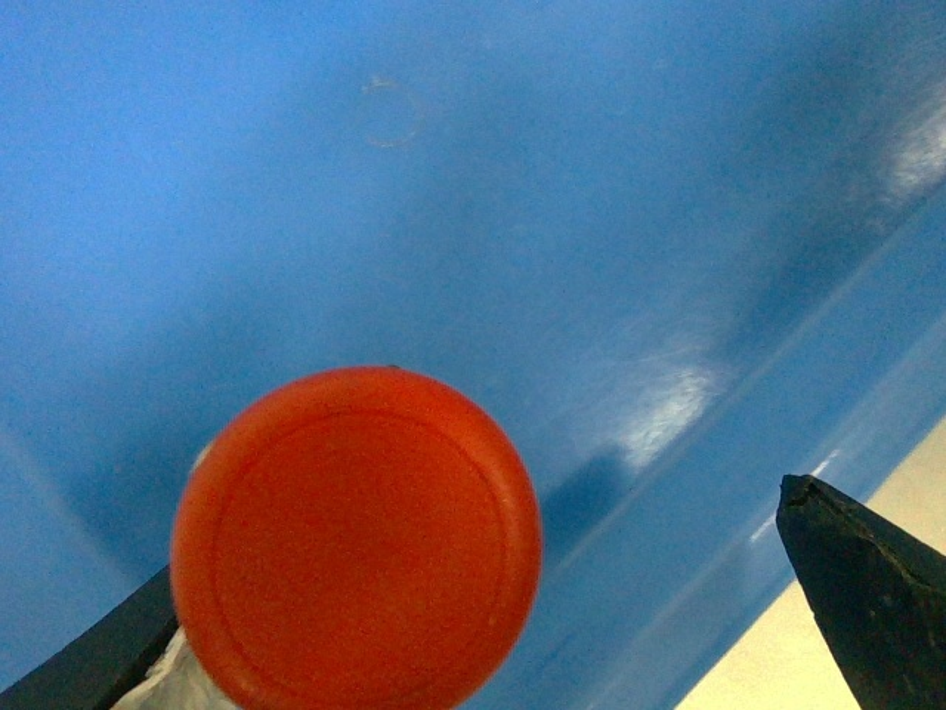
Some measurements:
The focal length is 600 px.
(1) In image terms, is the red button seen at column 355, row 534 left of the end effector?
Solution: yes
